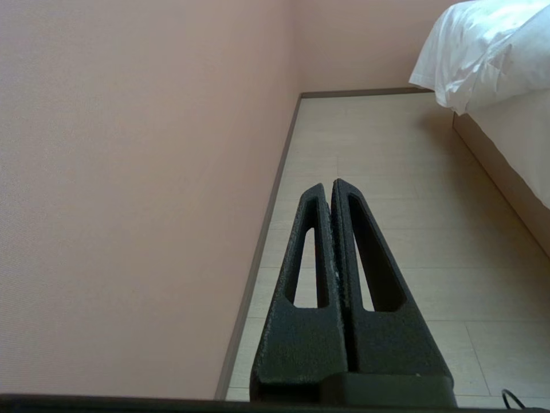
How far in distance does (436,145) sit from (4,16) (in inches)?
72.08

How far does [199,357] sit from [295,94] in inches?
74.99

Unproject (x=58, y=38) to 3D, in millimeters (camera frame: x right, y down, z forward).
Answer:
(-211, -164, 380)

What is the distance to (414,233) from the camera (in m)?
1.241

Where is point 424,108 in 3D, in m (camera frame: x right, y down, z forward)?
(0.943, -0.615, 2.291)

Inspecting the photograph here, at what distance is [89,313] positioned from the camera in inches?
16.25

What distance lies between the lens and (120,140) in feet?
1.581

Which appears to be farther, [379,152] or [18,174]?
[379,152]

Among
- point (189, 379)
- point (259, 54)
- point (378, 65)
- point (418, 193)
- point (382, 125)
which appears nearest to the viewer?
point (189, 379)

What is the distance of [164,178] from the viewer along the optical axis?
59.5 centimetres

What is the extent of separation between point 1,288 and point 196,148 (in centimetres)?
45.5

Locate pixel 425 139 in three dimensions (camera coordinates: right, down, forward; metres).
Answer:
(0.783, -0.348, 1.894)

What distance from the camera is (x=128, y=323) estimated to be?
1.600 ft

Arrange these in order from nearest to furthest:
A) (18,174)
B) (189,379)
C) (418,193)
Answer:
1. (18,174)
2. (189,379)
3. (418,193)

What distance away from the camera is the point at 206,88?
79.0cm

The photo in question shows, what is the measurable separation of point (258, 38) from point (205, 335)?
1.003 meters

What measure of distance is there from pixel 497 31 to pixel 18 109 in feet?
3.791

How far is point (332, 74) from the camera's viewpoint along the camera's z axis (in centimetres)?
261.3

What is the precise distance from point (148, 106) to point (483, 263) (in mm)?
1020

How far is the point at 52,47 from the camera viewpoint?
0.373 metres

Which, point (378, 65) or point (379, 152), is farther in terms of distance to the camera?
point (378, 65)

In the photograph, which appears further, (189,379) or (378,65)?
(378,65)

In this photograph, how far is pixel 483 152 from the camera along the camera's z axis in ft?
5.043
